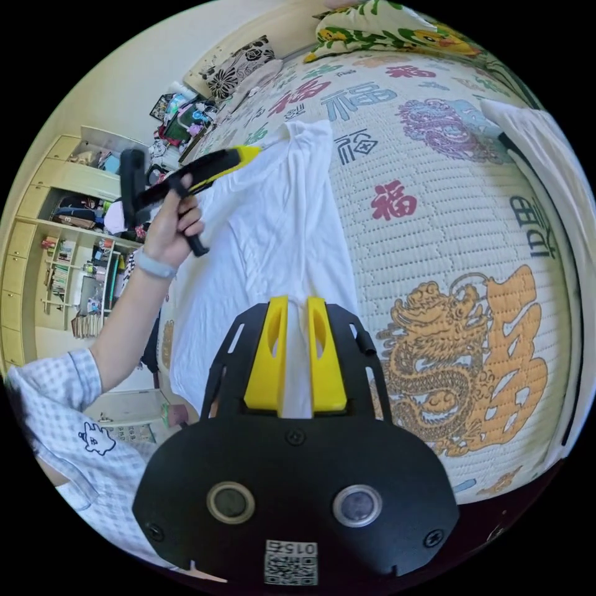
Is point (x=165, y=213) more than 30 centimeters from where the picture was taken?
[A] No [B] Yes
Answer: A
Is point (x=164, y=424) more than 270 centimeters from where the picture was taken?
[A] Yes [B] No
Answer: B
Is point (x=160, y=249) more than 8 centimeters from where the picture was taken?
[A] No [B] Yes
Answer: B
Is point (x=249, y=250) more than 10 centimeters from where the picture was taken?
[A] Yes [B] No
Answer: A
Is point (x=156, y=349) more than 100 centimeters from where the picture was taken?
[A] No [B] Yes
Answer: A
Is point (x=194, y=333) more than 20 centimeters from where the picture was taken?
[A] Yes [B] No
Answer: A
